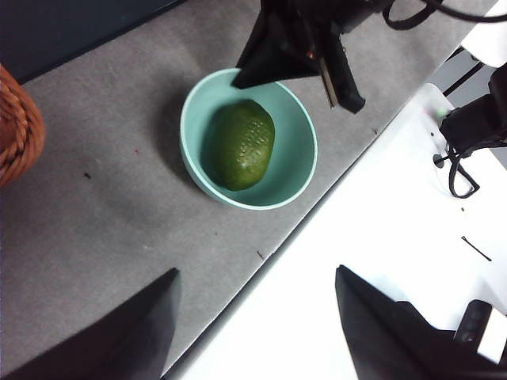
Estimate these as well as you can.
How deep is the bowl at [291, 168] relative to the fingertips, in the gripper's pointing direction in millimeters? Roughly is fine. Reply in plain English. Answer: Moving straight along its axis, the tool tip reaches the level of the bowl after 207 mm.
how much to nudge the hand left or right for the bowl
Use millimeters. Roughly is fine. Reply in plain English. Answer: The TCP must translate sideways to align with the bowl, by 28 mm right.
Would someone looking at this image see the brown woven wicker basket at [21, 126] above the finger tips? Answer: Yes.
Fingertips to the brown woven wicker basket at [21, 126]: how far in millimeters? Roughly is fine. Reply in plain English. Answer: The brown woven wicker basket sits 181 mm from the gripper's fingertips.
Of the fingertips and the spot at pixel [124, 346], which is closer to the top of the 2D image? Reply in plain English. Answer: The fingertips are nearer the top of the 2D image than the spot at pixel [124, 346].
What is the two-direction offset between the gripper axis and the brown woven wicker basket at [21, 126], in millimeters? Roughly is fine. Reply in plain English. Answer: Aligning the claw with the brown woven wicker basket at [21, 126] in the tool frame takes 142 mm left and 32 mm up.
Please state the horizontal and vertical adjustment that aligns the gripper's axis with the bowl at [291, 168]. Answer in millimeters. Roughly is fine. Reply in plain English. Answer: The alignment correction needed for the bowl at [291, 168] in the gripper's own frame is 28 mm right and 24 mm down.
